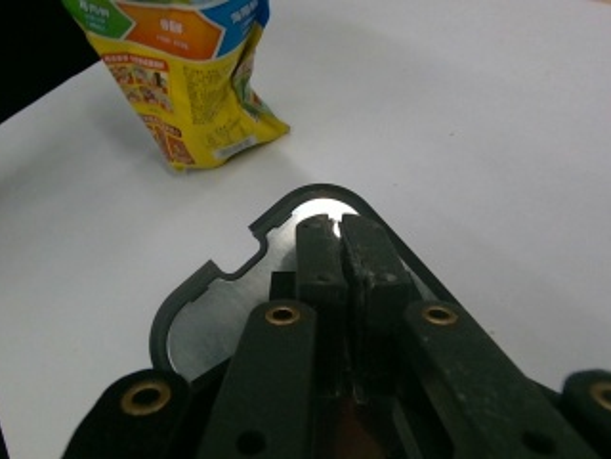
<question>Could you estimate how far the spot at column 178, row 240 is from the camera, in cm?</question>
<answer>Maybe 28.6 cm.</answer>
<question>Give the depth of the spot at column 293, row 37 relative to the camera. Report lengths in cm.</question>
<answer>39.0 cm, roughly.</answer>
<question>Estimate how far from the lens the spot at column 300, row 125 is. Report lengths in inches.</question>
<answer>About 12.5 in.</answer>
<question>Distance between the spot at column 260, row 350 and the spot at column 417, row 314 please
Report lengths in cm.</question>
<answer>approx 2.9 cm</answer>
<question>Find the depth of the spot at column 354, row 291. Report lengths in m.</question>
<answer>Close to 0.085 m.</answer>
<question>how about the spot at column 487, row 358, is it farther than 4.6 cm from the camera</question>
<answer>yes</answer>
